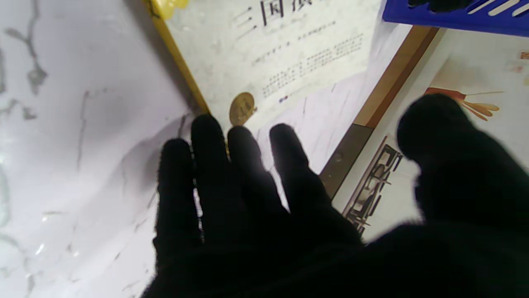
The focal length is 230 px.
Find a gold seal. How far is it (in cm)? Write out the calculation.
Pixel: (242, 108)
Edge pixels: (229, 121), (253, 96)
Apparent size = sqrt((253 - 229)^2 + (121 - 96)^2) = 35 px
Real size: about 2.7 cm
Depth = focal length * real size / apparent size = 230 * 2.7 / 35 = 17.7 cm
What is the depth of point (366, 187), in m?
0.57
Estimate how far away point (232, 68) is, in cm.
14.2
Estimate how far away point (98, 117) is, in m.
0.10
